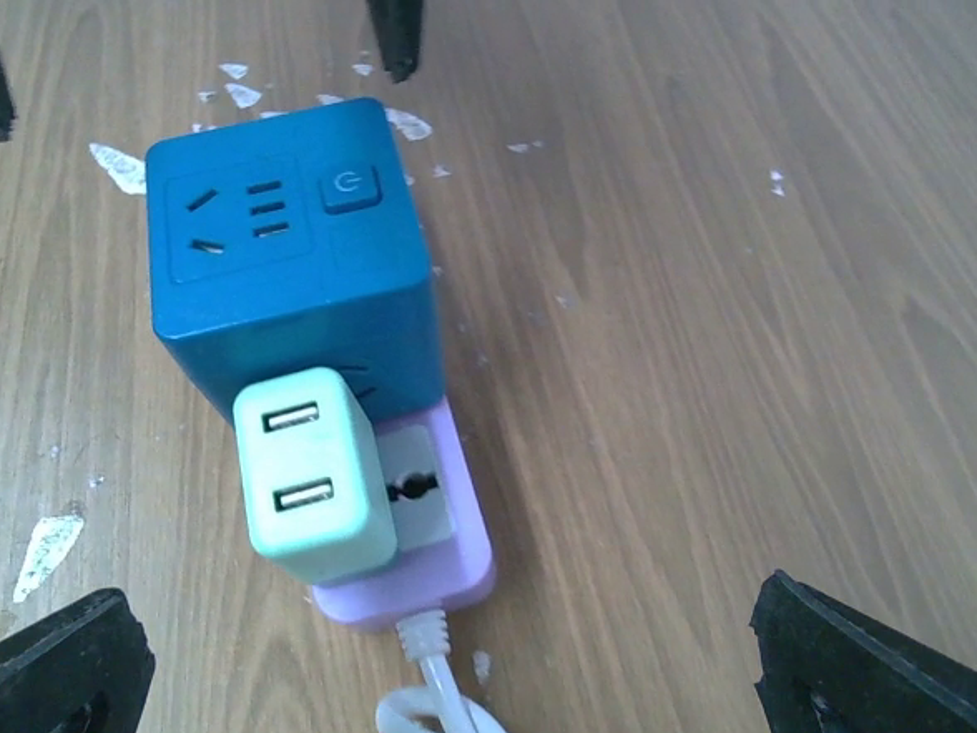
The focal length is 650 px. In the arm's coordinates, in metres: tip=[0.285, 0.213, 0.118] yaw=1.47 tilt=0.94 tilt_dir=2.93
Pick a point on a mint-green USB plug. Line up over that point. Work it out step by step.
Mint-green USB plug: at (318, 502)
Spot straight below the gripper: (399, 680)
Offset right in the picture ≈ -0.023 m
Offset up in the picture ≈ 0.028 m
Picture right, in the arm's axes = (cos(yaw), sin(yaw)) = (cos(1.47), sin(1.47)) = (0.101, 0.995)
Picture up, in the arm's axes = (-sin(yaw), cos(yaw)) = (-0.995, 0.101)
Move = offset right × picture right + offset up × picture up = -0.023 × (0.101, 0.995) + 0.028 × (-0.995, 0.101) = (-0.030, -0.020) m
Goal = tip + move = (0.285, 0.213) + (-0.030, -0.020) = (0.255, 0.193) m
Length of the move = √((-0.030)² + (-0.020)²) = 0.036 m
Lined up before the move (within 0.02 m)? 0.036 ≥ 0.02, so no
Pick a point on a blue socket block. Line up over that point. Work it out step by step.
Blue socket block: at (291, 261)
Spot straight below the gripper: (399, 680)
Offset right in the picture ≈ -0.032 m
Offset up in the picture ≈ 0.074 m
Picture right, in the arm's axes = (cos(yaw), sin(yaw)) = (cos(1.47), sin(1.47)) = (0.101, 0.995)
Picture up, in the arm's axes = (-sin(yaw), cos(yaw)) = (-0.995, 0.101)
Move = offset right × picture right + offset up × picture up = -0.032 × (0.101, 0.995) + 0.074 × (-0.995, 0.101) = (-0.077, -0.024) m
Goal = tip + move = (0.285, 0.213) + (-0.077, -0.024) = (0.208, 0.189) m
Length of the move = √((-0.077)² + (-0.024)²) = 0.081 m
Lined up before the move (within 0.02 m)? 0.081 ≥ 0.02, so no
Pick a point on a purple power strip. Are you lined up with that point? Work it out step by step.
Purple power strip: at (447, 574)
Spot straight below the gripper: (399, 680)
Offset right in the picture ≈ 0.010 m
Offset up in the picture ≈ 0.023 m
Picture right, in the arm's axes = (cos(yaw), sin(yaw)) = (cos(1.47), sin(1.47)) = (0.101, 0.995)
Picture up, in the arm's axes = (-sin(yaw), cos(yaw)) = (-0.995, 0.101)
Move = offset right × picture right + offset up × picture up = 0.010 × (0.101, 0.995) + 0.023 × (-0.995, 0.101) = (-0.022, 0.012) m
Goal = tip + move = (0.285, 0.213) + (-0.022, 0.012) = (0.263, 0.225) m
Length of the move = √((-0.022)² + 0.012²) = 0.025 m
Lined up (within 0.02 m)? 0.025 ≥ 0.02, so no
